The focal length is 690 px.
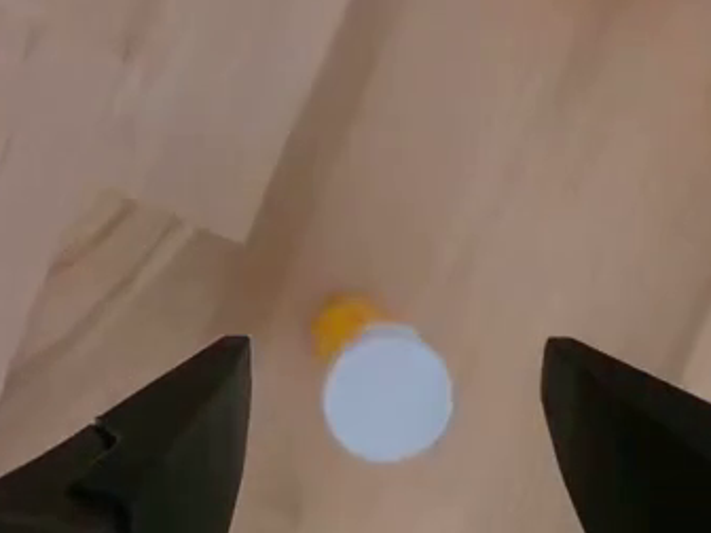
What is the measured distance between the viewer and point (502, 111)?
19.7cm

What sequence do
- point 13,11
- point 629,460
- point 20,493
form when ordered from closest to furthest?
point 20,493
point 629,460
point 13,11

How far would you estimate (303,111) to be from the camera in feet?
0.620

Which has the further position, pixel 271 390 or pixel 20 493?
pixel 271 390

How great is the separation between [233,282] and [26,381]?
0.063 meters

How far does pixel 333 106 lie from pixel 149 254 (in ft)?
0.215

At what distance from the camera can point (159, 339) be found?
191mm

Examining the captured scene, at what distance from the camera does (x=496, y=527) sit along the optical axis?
21.2 centimetres

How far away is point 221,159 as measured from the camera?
18.8 centimetres

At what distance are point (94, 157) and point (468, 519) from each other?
15.2cm

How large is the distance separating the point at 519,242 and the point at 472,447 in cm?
6.3

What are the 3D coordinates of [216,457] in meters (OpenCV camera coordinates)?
(-0.017, 0.024, 0.085)

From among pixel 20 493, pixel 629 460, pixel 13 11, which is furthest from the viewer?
pixel 13 11

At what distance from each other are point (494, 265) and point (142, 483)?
6.02 inches

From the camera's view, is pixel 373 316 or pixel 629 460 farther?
pixel 373 316

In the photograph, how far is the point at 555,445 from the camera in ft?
0.334

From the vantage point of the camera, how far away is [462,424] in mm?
206

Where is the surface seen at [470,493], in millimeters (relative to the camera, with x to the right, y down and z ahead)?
(35, 69, 209)

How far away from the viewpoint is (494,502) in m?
0.211

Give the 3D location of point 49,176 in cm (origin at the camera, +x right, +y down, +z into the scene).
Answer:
(-8.3, -2.4, 18.2)

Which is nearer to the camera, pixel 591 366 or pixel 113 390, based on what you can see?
pixel 591 366

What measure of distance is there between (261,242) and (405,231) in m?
0.041

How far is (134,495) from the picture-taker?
0.198 ft
